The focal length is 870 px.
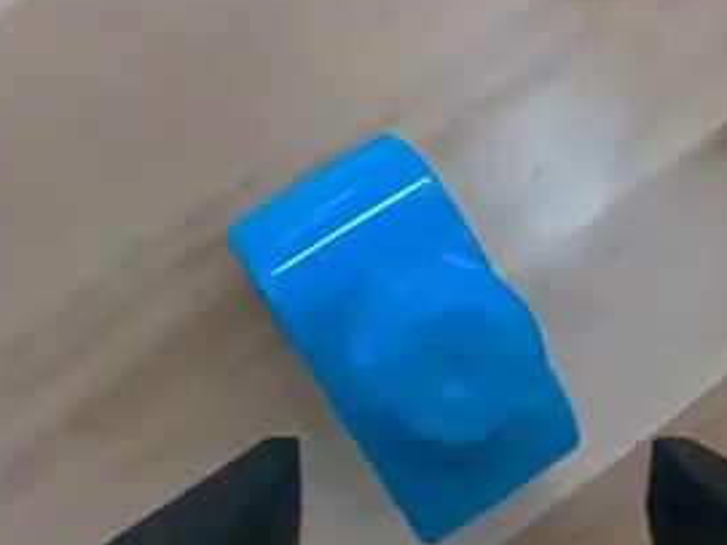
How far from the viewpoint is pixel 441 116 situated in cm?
16.7

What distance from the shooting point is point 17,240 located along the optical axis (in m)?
0.158

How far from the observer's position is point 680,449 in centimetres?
9.8

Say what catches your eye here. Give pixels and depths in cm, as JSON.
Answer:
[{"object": "small blue studded plastic brick", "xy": [406, 336], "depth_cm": 12.4}]

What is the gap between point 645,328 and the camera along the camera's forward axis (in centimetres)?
17.3

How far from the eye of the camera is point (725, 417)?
17.6 cm

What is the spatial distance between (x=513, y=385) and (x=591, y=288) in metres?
0.053

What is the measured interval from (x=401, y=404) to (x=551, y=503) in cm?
6.4

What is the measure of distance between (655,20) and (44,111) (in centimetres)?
11.7

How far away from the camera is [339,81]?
16.5 centimetres

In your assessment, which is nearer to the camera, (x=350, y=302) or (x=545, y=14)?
(x=350, y=302)

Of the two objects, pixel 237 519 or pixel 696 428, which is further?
pixel 696 428

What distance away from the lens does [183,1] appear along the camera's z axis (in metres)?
0.161

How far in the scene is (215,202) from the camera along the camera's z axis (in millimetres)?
162

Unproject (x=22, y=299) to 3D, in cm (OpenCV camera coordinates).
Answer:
(-6.1, 0.5, 15.8)

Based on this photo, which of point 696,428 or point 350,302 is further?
point 696,428

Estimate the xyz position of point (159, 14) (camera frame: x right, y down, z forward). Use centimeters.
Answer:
(-3.6, -4.6, 16.1)

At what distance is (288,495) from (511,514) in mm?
89
